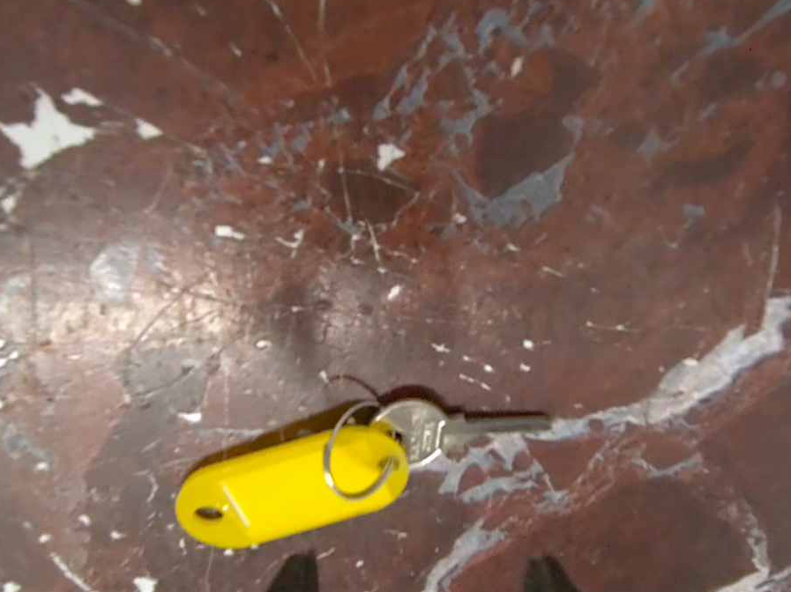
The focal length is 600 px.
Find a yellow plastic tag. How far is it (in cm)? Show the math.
Pixel: (261, 497)
Endpoints: (179, 519), (405, 456)
Apparent size = sqrt((405 - 179)^2 + (519 - 456)^2) = 235 px
True size: about 4.8 cm
Distance from the camera = focal length * true size / apparent size = 600 * 4.8 / 235 = 12.3 cm
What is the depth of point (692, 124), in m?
0.103
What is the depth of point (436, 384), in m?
0.120
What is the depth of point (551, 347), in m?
0.120
